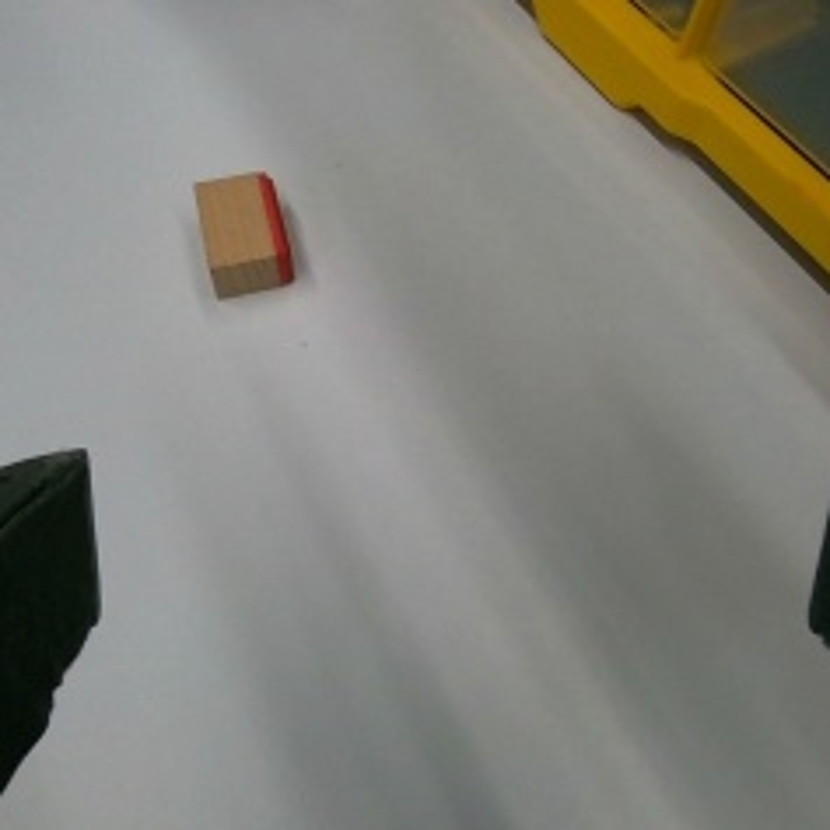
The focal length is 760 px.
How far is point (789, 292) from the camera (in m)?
0.24
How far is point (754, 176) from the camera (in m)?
0.24
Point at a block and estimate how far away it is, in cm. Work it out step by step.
Pixel: (239, 236)
Edge pixels: (235, 175), (254, 293)
Apparent size = √((254 − 235)² + (293 − 175)²) = 120 px
Real size ≈ 3.9 cm
Depth = focal length × real size / apparent size = 760 × 3.9 / 120 = 24.7 cm
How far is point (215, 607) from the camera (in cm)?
19.0
